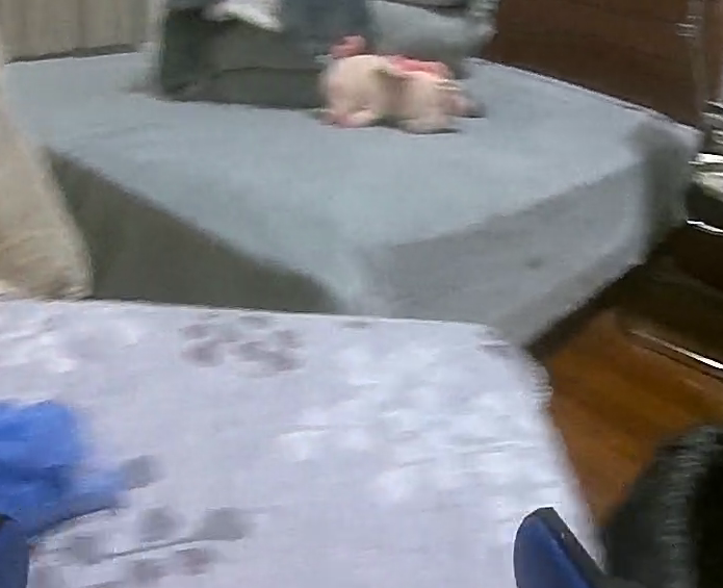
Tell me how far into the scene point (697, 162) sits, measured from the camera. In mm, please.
1420 millimetres
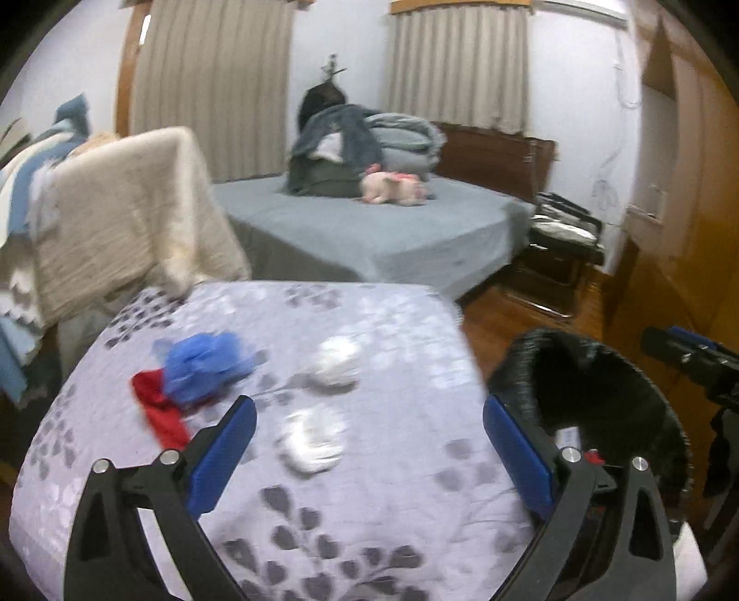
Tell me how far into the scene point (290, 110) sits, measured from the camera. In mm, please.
2194 millimetres
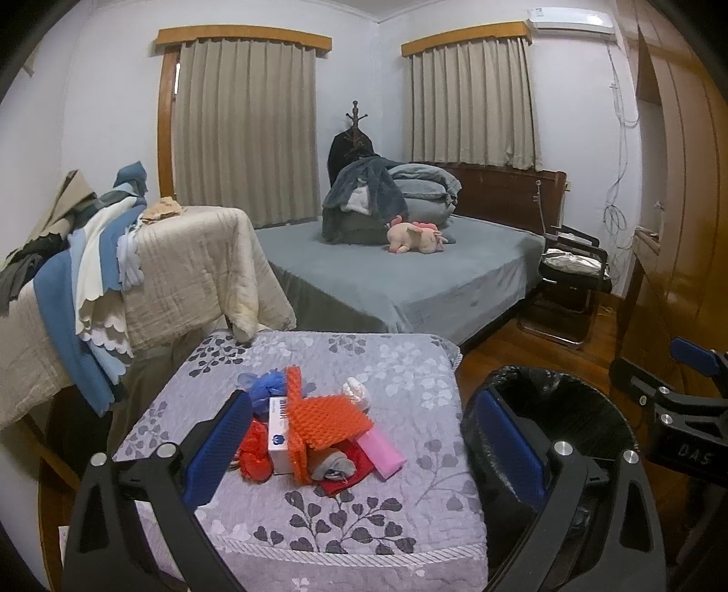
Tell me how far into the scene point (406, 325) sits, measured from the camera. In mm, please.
924 millimetres
